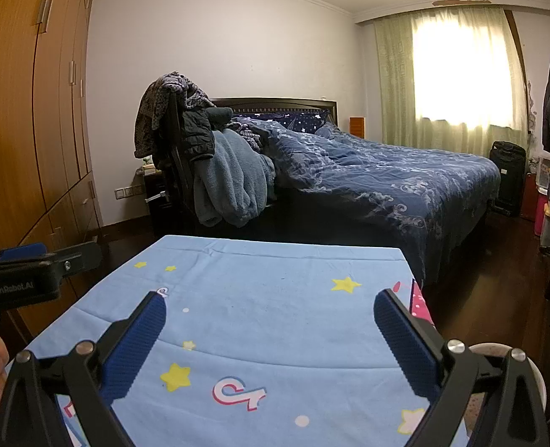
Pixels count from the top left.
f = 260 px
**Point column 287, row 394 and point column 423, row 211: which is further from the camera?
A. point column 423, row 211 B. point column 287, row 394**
A

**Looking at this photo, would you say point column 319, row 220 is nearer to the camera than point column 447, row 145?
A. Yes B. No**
A

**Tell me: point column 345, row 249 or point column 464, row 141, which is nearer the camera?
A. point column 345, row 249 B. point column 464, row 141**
A

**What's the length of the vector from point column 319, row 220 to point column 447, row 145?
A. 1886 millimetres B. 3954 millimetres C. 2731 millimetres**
C

